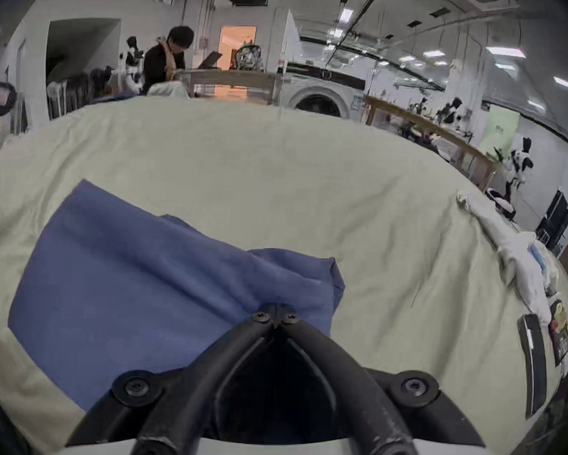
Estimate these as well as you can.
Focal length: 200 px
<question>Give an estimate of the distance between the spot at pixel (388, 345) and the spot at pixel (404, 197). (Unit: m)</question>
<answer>Best guess: 0.253 meters.</answer>
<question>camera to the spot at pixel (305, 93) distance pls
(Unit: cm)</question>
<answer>Around 120.9 centimeters.</answer>
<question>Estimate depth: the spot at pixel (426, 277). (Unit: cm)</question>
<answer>Looks like 17.7 centimeters.</answer>
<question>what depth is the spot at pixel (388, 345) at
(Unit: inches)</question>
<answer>Estimated at 5.0 inches.</answer>
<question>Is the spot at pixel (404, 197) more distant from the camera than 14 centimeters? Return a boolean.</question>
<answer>true</answer>
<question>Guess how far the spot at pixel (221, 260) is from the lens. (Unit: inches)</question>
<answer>Approximately 7.0 inches.</answer>
